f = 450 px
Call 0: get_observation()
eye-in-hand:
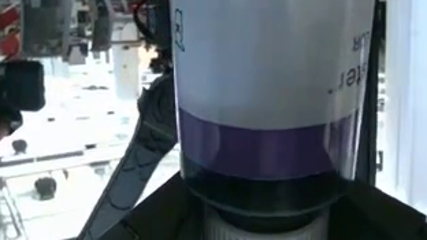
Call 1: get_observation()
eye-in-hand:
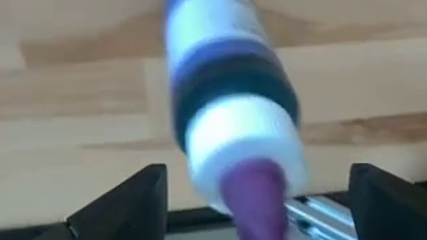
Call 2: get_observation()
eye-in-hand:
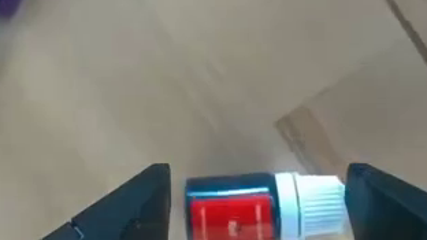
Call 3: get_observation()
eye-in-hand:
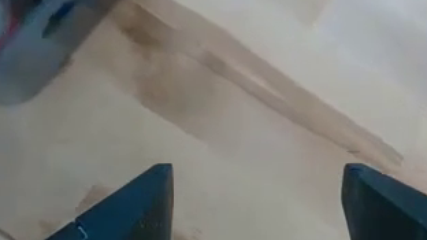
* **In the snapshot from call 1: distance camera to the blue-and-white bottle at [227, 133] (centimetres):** 9.9
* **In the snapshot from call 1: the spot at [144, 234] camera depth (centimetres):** 8.5
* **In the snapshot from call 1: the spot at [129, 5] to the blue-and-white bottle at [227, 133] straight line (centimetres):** 9.7
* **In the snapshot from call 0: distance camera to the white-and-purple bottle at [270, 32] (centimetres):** 7.0
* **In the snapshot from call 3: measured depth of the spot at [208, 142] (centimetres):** 23.4
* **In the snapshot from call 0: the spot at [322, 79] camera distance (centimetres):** 7.3
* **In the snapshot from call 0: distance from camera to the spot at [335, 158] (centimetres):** 8.0
